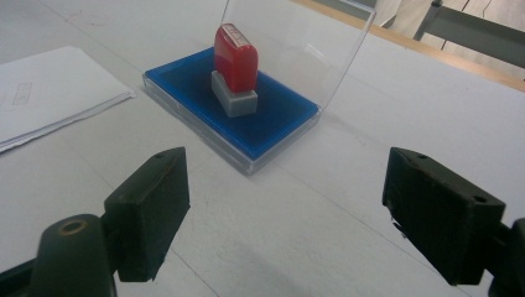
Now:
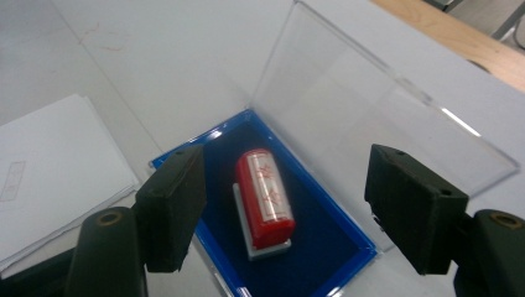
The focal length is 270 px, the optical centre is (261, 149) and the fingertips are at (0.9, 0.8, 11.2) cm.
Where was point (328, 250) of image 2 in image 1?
[285, 110]
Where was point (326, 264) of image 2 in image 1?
[284, 116]
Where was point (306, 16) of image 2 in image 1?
out of view
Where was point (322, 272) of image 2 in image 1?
[282, 120]
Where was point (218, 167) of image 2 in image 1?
[197, 74]
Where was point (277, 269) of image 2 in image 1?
[250, 121]
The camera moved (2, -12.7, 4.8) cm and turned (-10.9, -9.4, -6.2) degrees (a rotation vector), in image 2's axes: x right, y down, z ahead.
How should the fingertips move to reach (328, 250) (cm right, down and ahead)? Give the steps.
Match in image 1: (285, 110)
Lens distortion: small
Corrected for the turn = (285, 110) rotated by (10.9, 9.4, 6.2) degrees = (340, 59)
Shift in y = 59 - 250 = -191 px
Pixels from centre = 59 - 149 = -90 px
Depth = (focal length * move down - pixels from centre * move ahead) / shift = (270 * (-12.7) - (-90) * 4.8) / (-191) = (-3429 - (-432)) / (-191) = -2997 / (-191) = 15.7 cm
Right of the camera ≈ 4.0 cm
Down from the camera ≈ 6.0 cm
From the fingertips = (right, down, depth) - fingertips = (4.0, 6.0, 15.7) - (0.9, 0.8, 11.2) = (3.1, 5.2, 4.5) cm
If I closed now, would that point be between the fingertips? no
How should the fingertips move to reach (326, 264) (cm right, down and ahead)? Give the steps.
Match in image 1: (284, 116)
Lens distortion: small
Corrected for the turn = (284, 116) rotated by (10.9, 9.4, 6.2) degrees = (338, 66)
Shift in y = 66 - 264 = -198 px
Pixels from centre = 66 - 149 = -83 px
Depth = (focal length * move down - pixels from centre * move ahead) / shift = (270 * (-12.7) - (-83) * 4.8) / (-198) = (-3429 - (-398.4)) / (-198) = -3030.6 / (-198) = 15.3 cm
Right of the camera = (x - centre x) * depth / focal length = (326 - 261) * 15.3 / 270 = 3.7 cm
Down from the camera = (y - centre y) * depth / focal length = (264 - 149) * 15.3 / 270 = 6.5 cm
From the fingertips = (right, down, depth) - fingertips = (3.7, 6.5, 15.3) - (0.9, 0.8, 11.2) = (2.8, 5.7, 4.1) cm
If I closed now, would that point be between the fingertips? no
